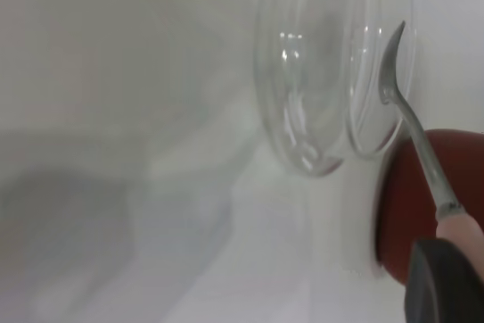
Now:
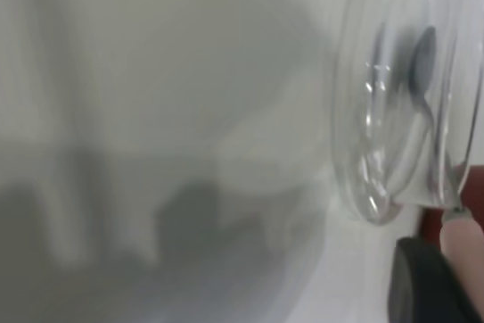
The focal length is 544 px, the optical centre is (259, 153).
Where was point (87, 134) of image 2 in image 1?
[42, 91]
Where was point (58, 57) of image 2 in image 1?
[15, 36]
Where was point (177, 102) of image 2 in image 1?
[116, 69]
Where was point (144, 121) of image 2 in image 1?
[89, 83]
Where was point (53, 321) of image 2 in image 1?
[26, 227]
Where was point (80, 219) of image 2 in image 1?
[41, 154]
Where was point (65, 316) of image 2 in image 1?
[35, 224]
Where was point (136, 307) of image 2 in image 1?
[94, 225]
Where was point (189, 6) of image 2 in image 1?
out of view
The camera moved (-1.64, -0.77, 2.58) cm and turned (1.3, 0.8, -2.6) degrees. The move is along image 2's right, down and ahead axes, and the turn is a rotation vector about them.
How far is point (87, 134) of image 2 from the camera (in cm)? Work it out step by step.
Match in image 1: (42, 91)
Lens distortion: small
Corrected for the turn = (42, 91) rotated by (-1.3, -0.8, 2.6) degrees = (36, 93)
Disparity in x = 36 - 87 = -51 px
Pixels from centre = 36 - 259 = -223 px
Depth = (focal length * move right - pixels from centre * move ahead) / disparity = (544 * (-1.64) - (-223) * 2.58) / (-51) = (-892.16 - (-575.34)) / (-51) = -316.82 / (-51) = 6.2 cm
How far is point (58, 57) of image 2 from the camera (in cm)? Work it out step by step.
Match in image 1: (15, 36)
Lens distortion: small
Corrected for the turn = (15, 36) rotated by (-1.3, -0.8, 2.6) degrees = (12, 37)
Disparity in x = 12 - 58 = -46 px
Pixels from centre = 12 - 259 = -247 px
Depth = (focal length * move right - pixels from centre * move ahead) / disparity = (544 * (-1.64) - (-247) * 2.58) / (-46) = (-892.16 - (-637.26)) / (-46) = -254.9 / (-46) = 5.5 cm
